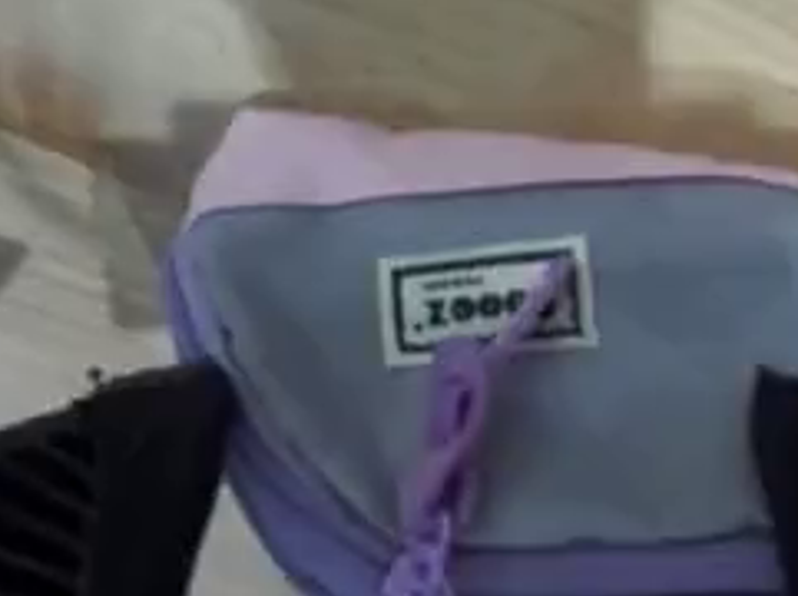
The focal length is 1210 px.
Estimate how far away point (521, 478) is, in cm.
20.2
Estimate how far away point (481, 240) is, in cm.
22.4
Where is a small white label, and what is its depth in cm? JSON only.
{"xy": [451, 293], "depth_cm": 21.9}
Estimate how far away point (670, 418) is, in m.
0.213
